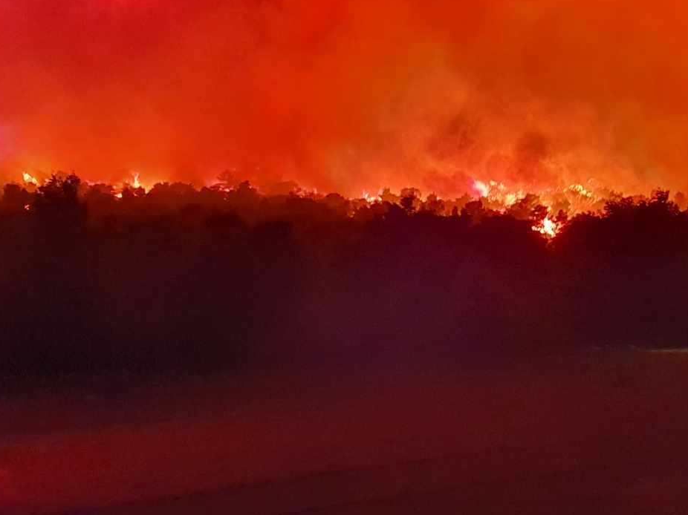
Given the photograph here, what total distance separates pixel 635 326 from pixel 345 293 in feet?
28.9

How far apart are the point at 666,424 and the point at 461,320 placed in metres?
20.8

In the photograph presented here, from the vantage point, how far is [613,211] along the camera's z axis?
143 feet

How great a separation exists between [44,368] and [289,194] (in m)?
14.7

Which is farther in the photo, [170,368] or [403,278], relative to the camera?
[403,278]

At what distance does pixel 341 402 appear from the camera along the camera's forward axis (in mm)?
20973

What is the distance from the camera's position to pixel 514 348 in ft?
113

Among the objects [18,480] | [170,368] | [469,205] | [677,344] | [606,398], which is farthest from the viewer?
[469,205]

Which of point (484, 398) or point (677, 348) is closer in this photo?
point (484, 398)

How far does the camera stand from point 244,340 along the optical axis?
33618 mm

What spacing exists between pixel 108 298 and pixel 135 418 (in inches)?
538

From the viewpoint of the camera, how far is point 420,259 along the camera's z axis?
38175mm

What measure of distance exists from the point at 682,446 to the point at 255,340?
778 inches

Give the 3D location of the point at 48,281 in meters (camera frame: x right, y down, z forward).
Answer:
(-6.24, 0.51, 32.61)

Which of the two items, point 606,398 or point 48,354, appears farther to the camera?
point 48,354

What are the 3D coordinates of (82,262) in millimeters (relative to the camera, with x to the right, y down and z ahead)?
(-5648, 102, 33262)

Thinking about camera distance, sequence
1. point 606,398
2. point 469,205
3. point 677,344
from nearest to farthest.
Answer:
point 606,398
point 677,344
point 469,205

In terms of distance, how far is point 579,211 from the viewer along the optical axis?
4518 centimetres

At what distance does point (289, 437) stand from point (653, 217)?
94.0 ft

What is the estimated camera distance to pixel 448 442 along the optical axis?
15.4 m

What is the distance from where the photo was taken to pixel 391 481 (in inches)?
501

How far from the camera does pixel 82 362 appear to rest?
30459 mm

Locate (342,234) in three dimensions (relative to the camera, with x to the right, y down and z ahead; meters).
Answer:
(-0.02, -0.56, 37.37)
